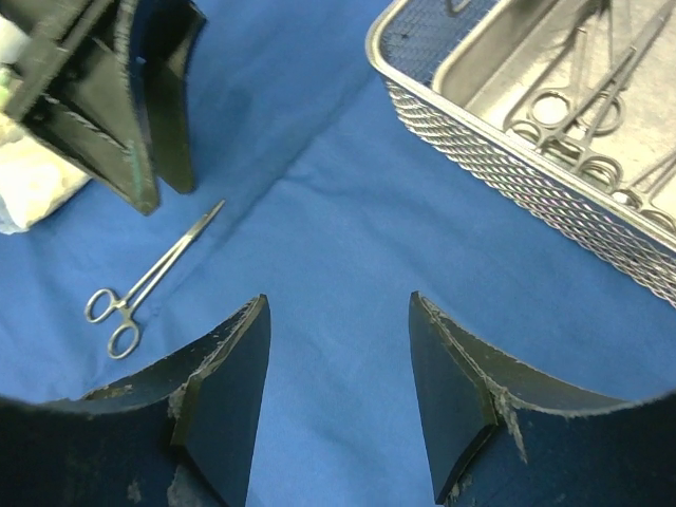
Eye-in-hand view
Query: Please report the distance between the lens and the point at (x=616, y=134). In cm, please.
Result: About 25.6 cm.
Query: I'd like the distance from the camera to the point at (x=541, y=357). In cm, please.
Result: About 23.4 cm.
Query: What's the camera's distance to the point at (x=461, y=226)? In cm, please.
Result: About 27.0 cm.
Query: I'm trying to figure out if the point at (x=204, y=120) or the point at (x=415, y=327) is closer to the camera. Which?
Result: The point at (x=415, y=327).
